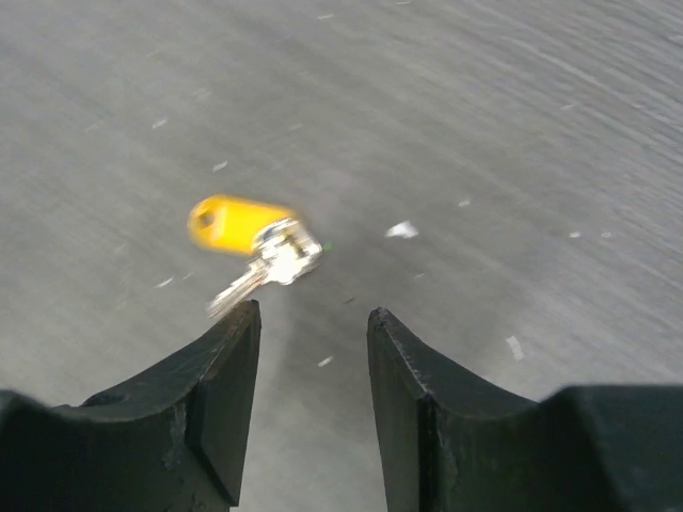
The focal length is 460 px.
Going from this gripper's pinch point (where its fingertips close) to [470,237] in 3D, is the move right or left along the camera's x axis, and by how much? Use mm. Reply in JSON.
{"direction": "right", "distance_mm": 62}

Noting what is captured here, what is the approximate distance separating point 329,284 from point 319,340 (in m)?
0.024

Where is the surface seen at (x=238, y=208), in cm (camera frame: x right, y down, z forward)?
(-4.4, -2.0, 19.4)

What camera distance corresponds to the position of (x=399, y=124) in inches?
7.61

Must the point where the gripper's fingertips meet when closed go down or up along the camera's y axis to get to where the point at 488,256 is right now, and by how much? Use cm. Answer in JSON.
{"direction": "up", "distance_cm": 2.0}

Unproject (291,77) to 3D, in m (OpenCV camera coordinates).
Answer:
(-0.021, -0.077, 0.198)

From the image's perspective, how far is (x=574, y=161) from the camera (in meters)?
0.188

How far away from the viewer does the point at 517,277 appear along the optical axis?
0.187 m

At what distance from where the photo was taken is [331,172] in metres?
0.195

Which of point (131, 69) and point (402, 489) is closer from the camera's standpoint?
point (402, 489)

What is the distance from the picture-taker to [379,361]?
0.374 ft

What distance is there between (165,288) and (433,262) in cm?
11.5

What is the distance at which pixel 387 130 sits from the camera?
0.194 metres

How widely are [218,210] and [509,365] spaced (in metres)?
0.136

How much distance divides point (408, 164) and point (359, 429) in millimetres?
111

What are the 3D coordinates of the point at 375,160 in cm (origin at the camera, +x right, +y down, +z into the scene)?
(1.4, -4.0, 19.4)

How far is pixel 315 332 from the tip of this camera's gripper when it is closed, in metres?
0.045

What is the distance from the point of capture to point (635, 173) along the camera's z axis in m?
0.186

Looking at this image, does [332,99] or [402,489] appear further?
[332,99]

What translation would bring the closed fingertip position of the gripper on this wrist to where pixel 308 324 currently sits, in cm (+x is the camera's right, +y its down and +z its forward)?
(-0.4, 0.9, 4.4)

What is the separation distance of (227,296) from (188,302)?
1.8 centimetres

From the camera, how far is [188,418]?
0.225 feet

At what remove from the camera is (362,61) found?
196 millimetres

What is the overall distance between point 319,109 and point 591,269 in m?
0.128
